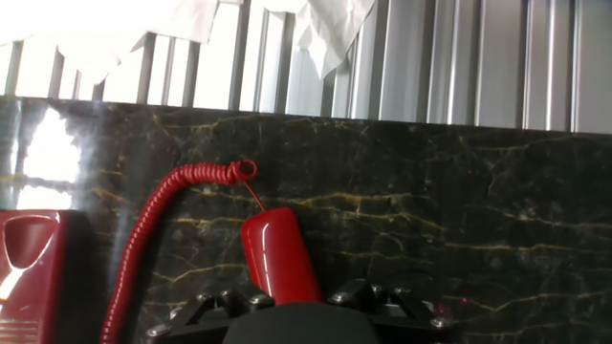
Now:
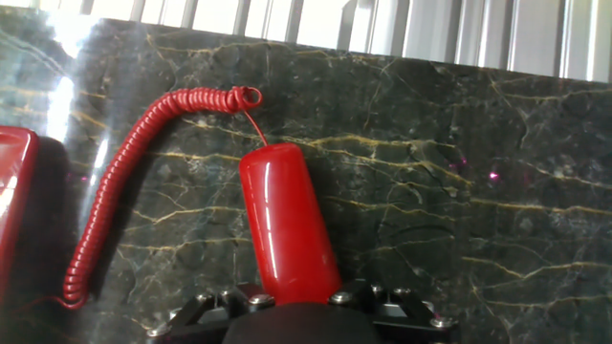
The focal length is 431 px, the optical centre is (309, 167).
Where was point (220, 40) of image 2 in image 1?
[218, 116]
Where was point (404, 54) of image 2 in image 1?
[380, 116]
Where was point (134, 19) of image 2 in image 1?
[140, 102]
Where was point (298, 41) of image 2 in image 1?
[287, 112]
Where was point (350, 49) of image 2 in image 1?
[332, 115]
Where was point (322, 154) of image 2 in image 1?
[313, 211]
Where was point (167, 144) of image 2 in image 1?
[178, 211]
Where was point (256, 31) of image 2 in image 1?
[248, 104]
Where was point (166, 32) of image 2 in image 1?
[170, 112]
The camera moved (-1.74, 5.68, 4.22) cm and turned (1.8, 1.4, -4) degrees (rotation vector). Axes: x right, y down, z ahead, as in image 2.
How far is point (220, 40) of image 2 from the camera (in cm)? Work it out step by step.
Same point in image 1: (218, 116)
Lens distortion: small
Without the rotation = (218, 116) rotated by (-1.8, -1.4, 4) degrees = (211, 123)
Parallax in y = 123 - 40 = 83 px
Pixels from centre = 123 - 167 = -44 px
Depth = (focal length * move down - pixels from centre * move ahead) / parallax = (431 * 5.68 - (-44) * 4.22) / 83 = (2448.08 - (-185.68)) / 83 = 2633.76 / 83 = 31.7 cm
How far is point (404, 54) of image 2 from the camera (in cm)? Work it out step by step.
Same point in image 1: (380, 116)
Lens distortion: small
Without the rotation = (380, 116) rotated by (-1.8, -1.4, 4) degrees = (372, 135)
Parallax in y = 135 - 54 = 81 px
Pixels from centre = 135 - 167 = -32 px
Depth = (focal length * move down - pixels from centre * move ahead) / parallax = (431 * 5.68 - (-32) * 4.22) / 81 = (2448.08 - (-135.04)) / 81 = 2583.12 / 81 = 31.9 cm
